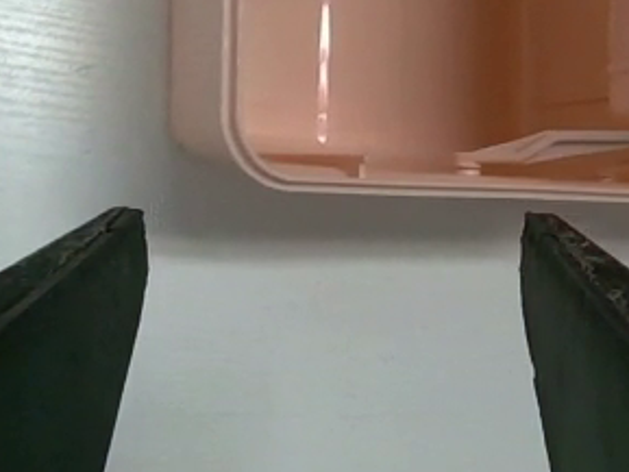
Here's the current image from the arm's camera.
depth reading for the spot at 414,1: 396 millimetres.
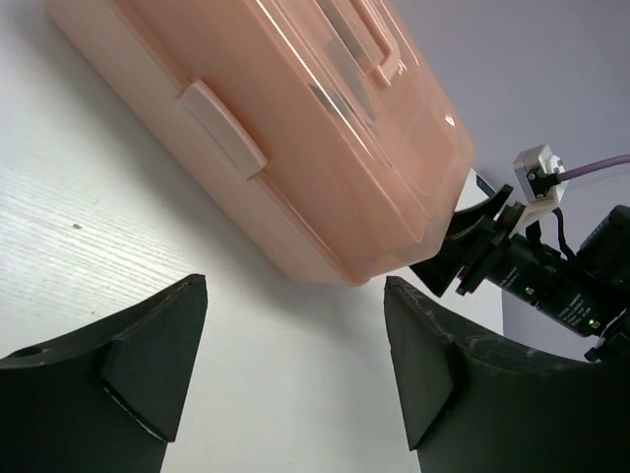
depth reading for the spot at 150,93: 367 millimetres.
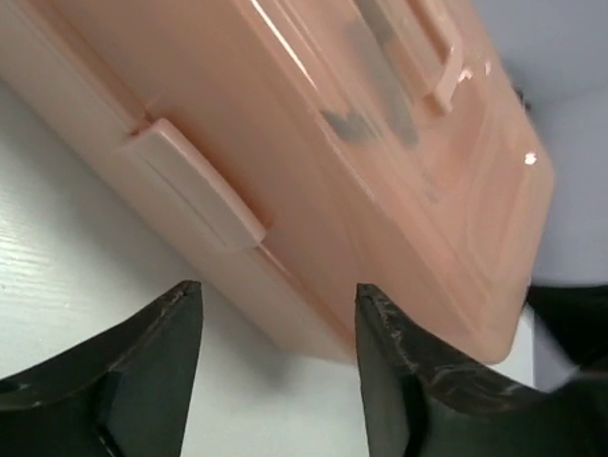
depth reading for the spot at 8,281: 329 millimetres.
